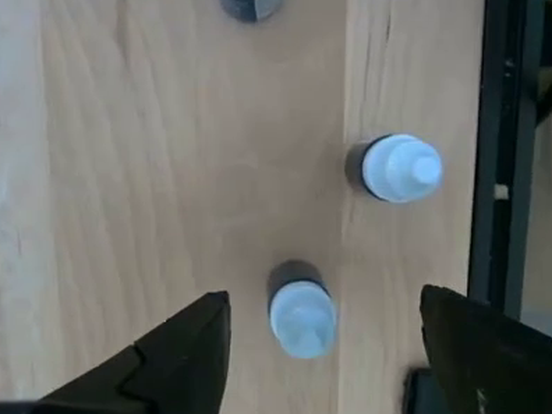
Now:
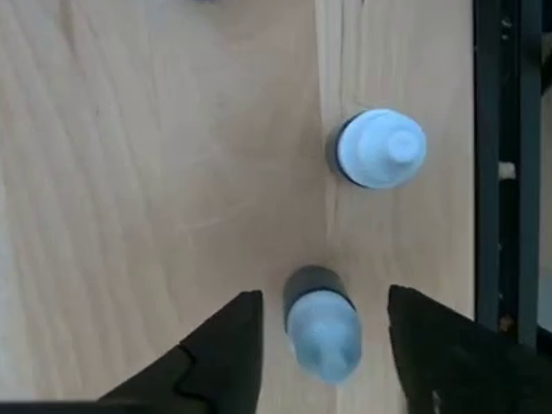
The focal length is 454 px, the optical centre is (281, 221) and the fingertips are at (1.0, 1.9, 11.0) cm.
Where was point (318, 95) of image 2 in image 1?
[342, 116]
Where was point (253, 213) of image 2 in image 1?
[275, 216]
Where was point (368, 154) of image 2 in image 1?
[393, 172]
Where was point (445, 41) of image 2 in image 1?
[455, 79]
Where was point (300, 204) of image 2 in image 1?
[318, 211]
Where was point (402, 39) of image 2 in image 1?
[419, 73]
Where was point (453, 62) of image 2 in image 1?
[462, 94]
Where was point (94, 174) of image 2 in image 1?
[134, 171]
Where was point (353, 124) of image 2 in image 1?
[378, 145]
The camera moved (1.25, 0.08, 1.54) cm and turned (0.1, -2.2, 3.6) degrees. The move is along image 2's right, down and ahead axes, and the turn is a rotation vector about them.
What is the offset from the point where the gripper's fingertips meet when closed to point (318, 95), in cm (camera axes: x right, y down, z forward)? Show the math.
Match in image 1: (342, 116)
Lens distortion: small
Corrected for the turn = (342, 116) rotated by (-0.1, 2.2, -3.6) degrees = (353, 112)
Shift in x = 353 − 318 = 35 px
Pixels from centre = 353 − 281 = 72 px
Depth = (focal length × move right − pixels from centre × move ahead) ÷ shift = (454 × 1.25 − 72 × 1.54) ÷ 35 = (567.5 − 110.88) ÷ 35 = 456.62 ÷ 35 = 13.0 cm
Right of the camera = (x − centre x) × depth ÷ focal length = (318 − 281) × 13.0 ÷ 454 = 1.1 cm
Down from the camera = (y − centre y) × depth ÷ focal length = (95 − 221) × 13.0 ÷ 454 = -3.6 cm
Offset = (right, down, depth) − fingertips = (1.1, -3.6, 13.0) − (1.0, 1.9, 11.0) = (0.1, -5.5, 2.0) cm
Between the fingers? no
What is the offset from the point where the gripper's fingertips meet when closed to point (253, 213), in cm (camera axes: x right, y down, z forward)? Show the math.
Match in image 1: (275, 216)
Lens distortion: small
Corrected for the turn = (275, 216) rotated by (-0.1, 2.2, -3.6) degrees = (292, 217)
Shift in x = 292 − 253 = 39 px
Pixels from centre = 292 − 281 = 11 px
Depth = (focal length × move right − pixels from centre × move ahead) ÷ shift = (454 × 1.25 − 11 × 1.54) ÷ 39 = (567.5 − 16.94) ÷ 39 = 550.56 ÷ 39 = 14.1 cm
Right of the camera = (x − centre x) × depth ÷ focal length = (253 − 281) × 14.1 ÷ 454 = -0.9 cm
Down from the camera = (y − centre y) × depth ÷ focal length = (213 − 221) × 14.1 ÷ 454 = -0.2 cm
Offset = (right, down, depth) − fingertips = (-0.9, -0.2, 14.1) − (1.0, 1.9, 11.0) = (-1.9, -2.1, 3.1) cm
Between the fingers? no
